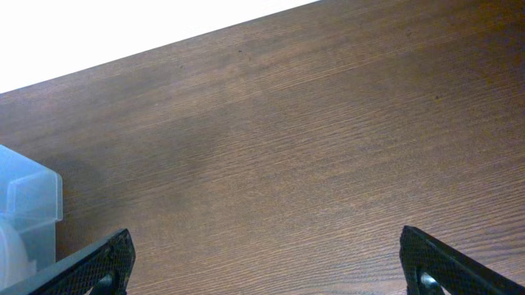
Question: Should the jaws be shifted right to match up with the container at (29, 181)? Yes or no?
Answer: no

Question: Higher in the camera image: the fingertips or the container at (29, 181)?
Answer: the container at (29, 181)

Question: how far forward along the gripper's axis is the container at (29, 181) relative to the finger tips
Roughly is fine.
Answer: 23 centimeters

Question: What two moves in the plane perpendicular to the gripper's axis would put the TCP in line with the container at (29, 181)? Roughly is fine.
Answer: 32 centimeters to the left and 12 centimeters down

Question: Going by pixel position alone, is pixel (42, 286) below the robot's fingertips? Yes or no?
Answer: yes

